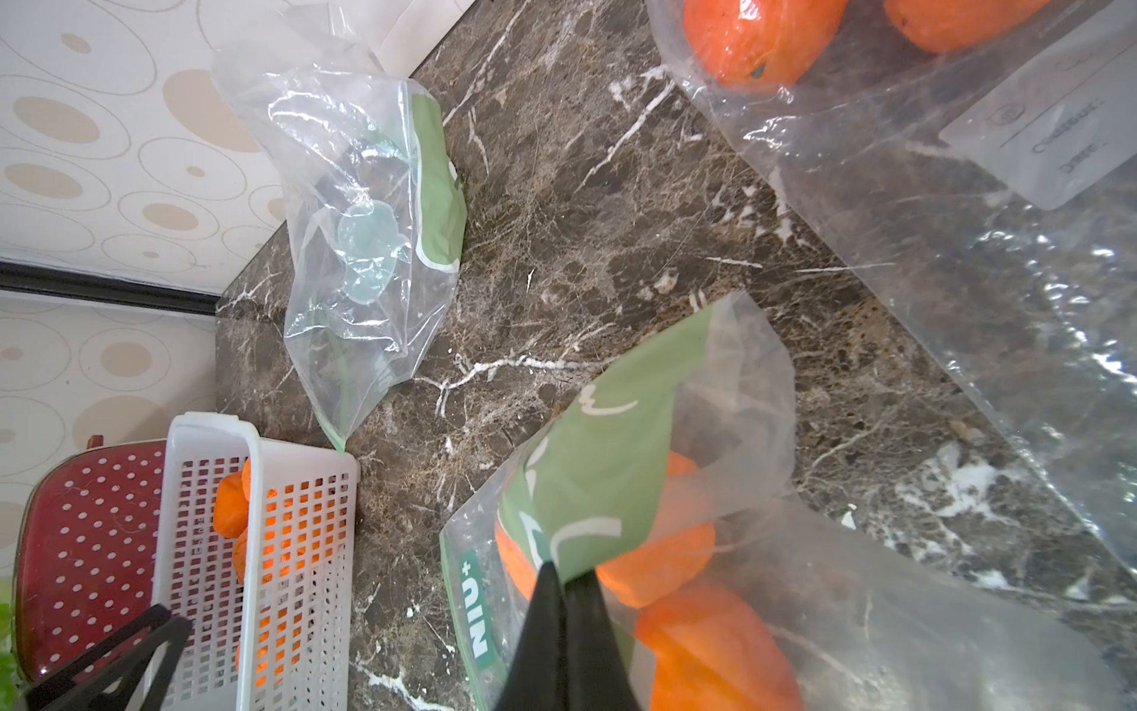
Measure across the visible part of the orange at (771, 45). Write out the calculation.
True size ≈ 6.1 cm
Edge pixels: (690, 45), (827, 45)
Size in pixels = 827 - 690 = 137 px
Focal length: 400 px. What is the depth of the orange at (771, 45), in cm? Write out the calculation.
Depth = focal length * true size / size in pixels = 400 * 6.1 / 137 = 17.8 cm
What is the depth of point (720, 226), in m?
0.228
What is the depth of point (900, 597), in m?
0.173
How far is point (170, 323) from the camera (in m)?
0.718
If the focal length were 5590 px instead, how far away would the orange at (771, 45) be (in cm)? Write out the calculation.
Depth = focal length * true size / size in pixels = 5590 * 6.1 / 137 = 248.9 cm
